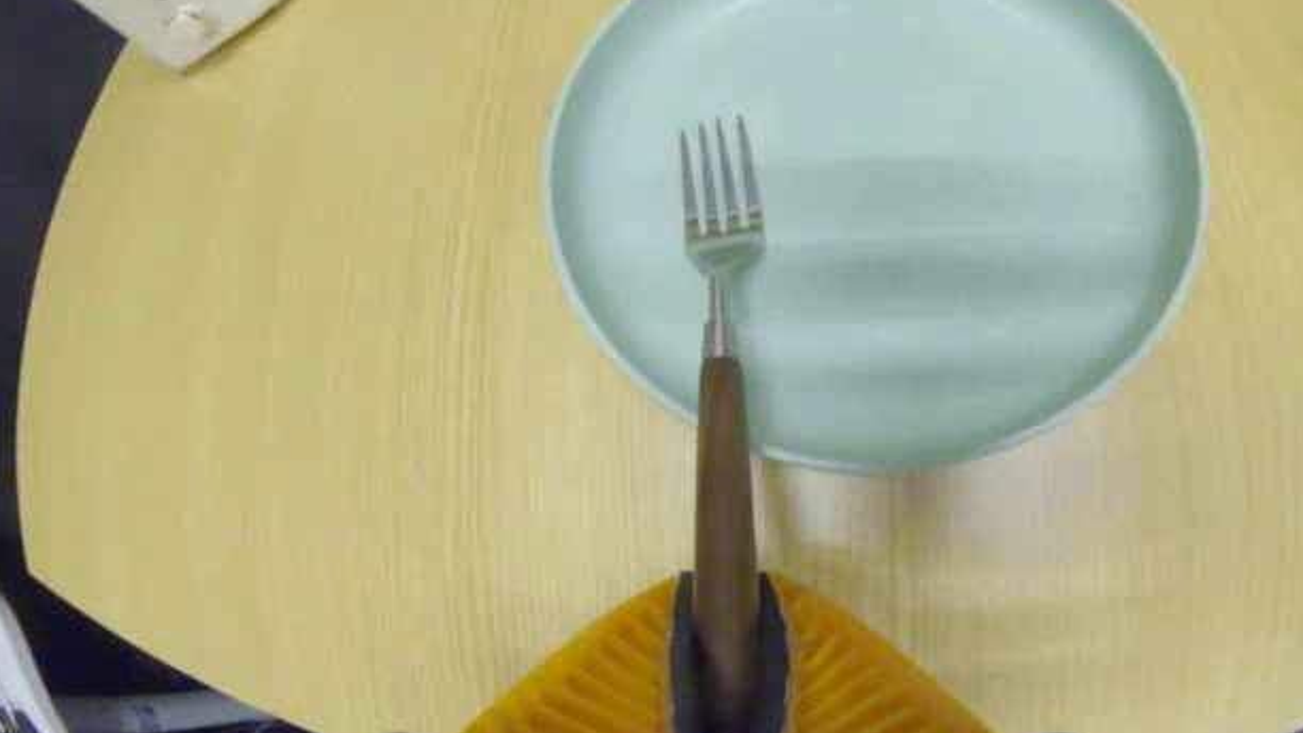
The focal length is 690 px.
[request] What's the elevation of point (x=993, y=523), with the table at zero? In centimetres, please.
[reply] roughly 0.0 cm
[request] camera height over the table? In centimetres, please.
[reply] roughly 19.3 cm
